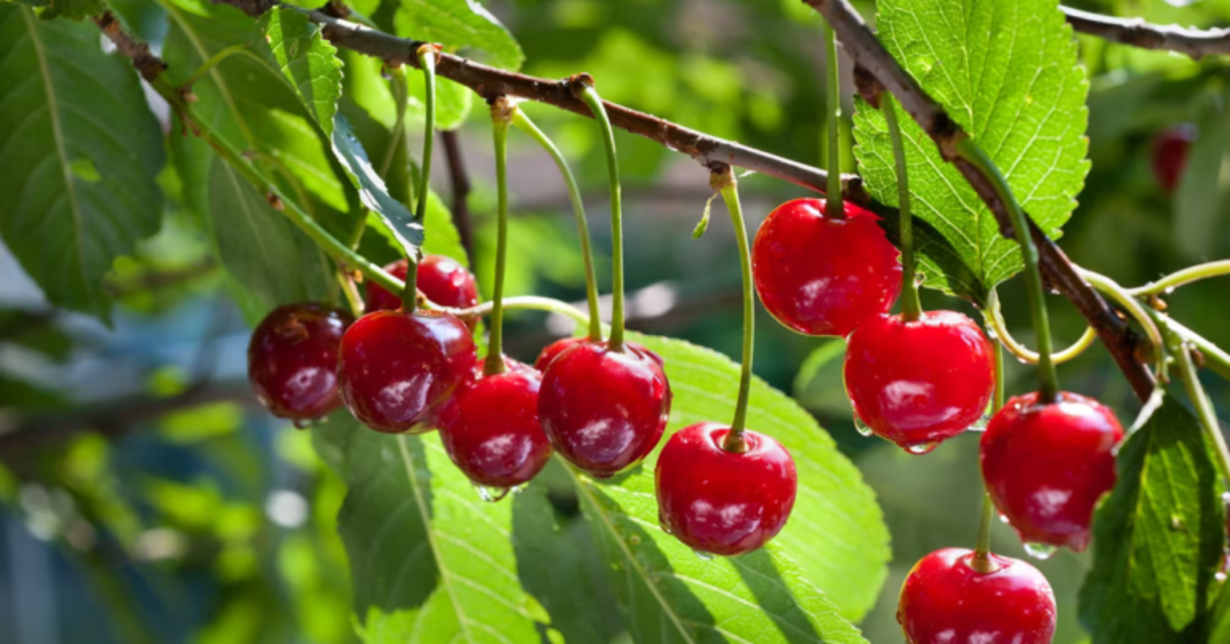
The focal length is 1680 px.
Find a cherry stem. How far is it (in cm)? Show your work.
Position in the image: (748, 306)
Opposite edges: (726, 165), (745, 450)
Size in the image = √((745 − 726)² + (450 − 165)²) = 286 px
True size ≈ 4.0 cm
Distance from the camera = focal length × true size / size in the image = 1680 × 4.0 / 286 = 23.5 cm
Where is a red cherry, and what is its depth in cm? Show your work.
Position in the image: (1051, 465)
Opposite edges: (1043, 543), (1061, 393)
Size in the image = √((1061 − 1043)² + (543 − 393)²) = 151 px
True size ≈ 1.9 cm
Distance from the camera = focal length × true size / size in the image = 1680 × 1.9 / 151 = 21.1 cm
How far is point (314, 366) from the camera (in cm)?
26.5
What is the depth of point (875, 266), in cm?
23.3
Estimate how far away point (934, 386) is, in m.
0.222
